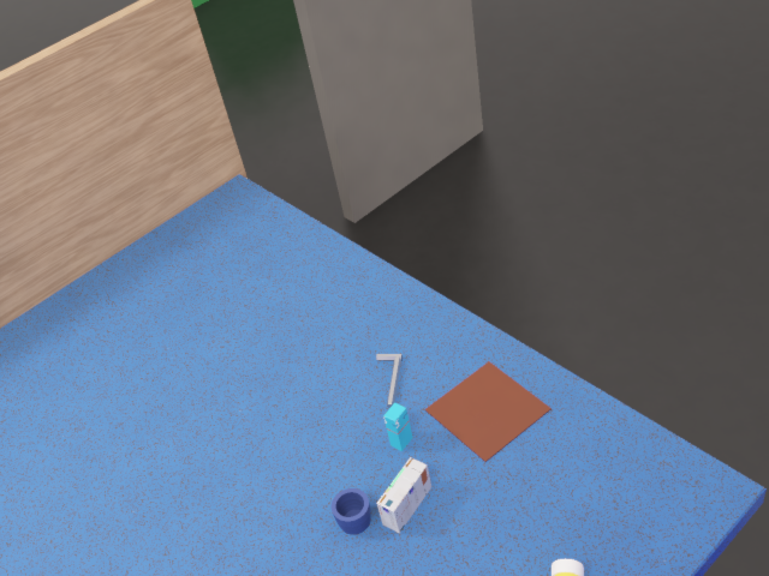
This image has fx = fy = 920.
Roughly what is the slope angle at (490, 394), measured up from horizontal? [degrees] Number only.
0

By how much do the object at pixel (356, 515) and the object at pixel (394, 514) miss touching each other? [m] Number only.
0.011

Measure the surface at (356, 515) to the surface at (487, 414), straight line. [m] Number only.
0.200

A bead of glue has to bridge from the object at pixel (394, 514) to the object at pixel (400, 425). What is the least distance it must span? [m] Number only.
0.041

